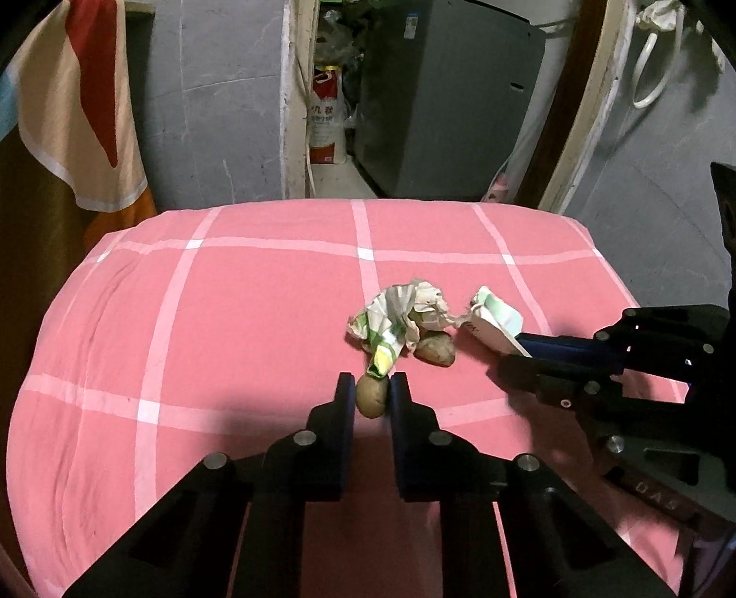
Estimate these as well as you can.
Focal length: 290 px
1. Locate a pink checked bed with one point.
(225, 319)
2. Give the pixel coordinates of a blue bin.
No blue bin visible.
3. In this picture, how far from the camera is point (294, 163)?
47.2cm.
4. Point to a crumpled wrapper.
(401, 315)
